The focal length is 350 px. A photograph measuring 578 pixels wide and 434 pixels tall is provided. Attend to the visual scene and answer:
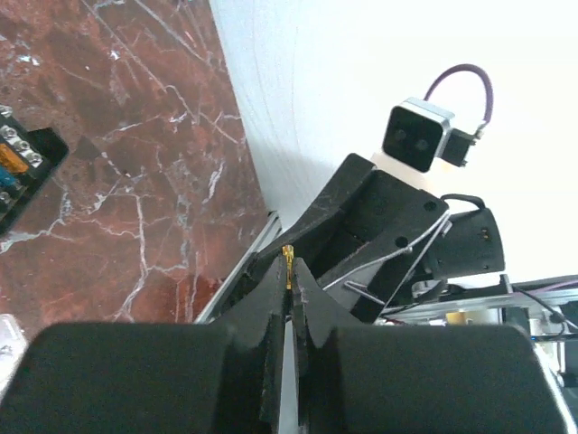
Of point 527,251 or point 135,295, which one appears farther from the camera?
point 527,251

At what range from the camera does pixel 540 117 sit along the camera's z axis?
0.667 m

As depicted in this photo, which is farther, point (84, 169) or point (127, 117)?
point (127, 117)

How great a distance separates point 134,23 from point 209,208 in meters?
0.247

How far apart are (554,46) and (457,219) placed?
55.9 cm

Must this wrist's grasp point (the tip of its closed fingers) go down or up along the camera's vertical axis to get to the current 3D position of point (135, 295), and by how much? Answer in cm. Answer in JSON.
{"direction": "down", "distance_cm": 5.6}

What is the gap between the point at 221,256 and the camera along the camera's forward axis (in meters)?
0.528

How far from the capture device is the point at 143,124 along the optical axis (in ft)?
1.301

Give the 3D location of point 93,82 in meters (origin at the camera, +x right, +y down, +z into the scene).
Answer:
(-0.186, -0.128, 0.332)

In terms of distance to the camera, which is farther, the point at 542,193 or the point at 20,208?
the point at 542,193

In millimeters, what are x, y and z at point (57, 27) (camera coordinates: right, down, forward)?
(-201, -164, 302)

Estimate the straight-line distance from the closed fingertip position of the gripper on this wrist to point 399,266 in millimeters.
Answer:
108

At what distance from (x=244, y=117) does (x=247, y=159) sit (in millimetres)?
109

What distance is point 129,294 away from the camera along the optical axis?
33.2cm

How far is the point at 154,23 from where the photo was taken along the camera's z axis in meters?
0.454

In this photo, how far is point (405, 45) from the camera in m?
0.671

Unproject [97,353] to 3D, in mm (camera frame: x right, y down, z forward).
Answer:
(-18, 13, 32)

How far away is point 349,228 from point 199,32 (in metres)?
0.499

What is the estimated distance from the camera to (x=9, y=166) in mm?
214

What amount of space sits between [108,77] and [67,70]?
54mm

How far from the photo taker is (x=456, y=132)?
231mm

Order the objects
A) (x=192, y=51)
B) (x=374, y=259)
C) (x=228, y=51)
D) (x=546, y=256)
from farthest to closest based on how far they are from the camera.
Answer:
(x=546, y=256), (x=228, y=51), (x=192, y=51), (x=374, y=259)

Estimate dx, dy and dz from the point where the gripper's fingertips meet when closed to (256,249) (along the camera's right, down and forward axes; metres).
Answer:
(-0.058, 0.041, 0.520)

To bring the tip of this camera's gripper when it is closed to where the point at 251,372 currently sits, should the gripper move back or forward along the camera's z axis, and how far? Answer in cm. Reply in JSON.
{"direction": "back", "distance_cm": 10.1}

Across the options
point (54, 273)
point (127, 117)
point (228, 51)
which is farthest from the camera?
point (228, 51)

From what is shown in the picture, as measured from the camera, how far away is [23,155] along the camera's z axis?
0.738ft

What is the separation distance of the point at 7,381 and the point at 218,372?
0.240m
